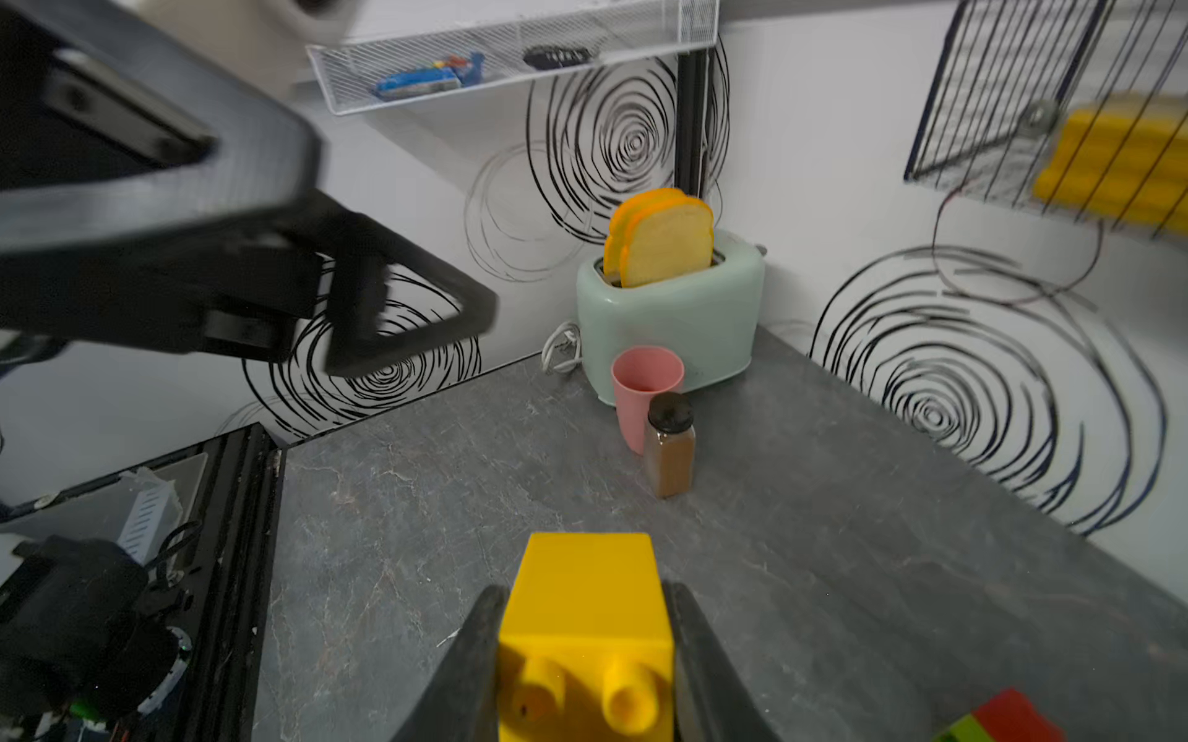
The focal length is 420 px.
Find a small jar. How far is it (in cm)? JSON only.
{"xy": [670, 439], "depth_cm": 39.7}
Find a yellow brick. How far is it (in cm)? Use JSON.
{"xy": [583, 632], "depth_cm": 7.7}
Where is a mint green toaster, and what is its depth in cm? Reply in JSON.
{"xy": [695, 313], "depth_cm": 47.9}
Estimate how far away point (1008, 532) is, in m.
0.386
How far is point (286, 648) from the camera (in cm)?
37.4
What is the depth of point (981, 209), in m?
0.391
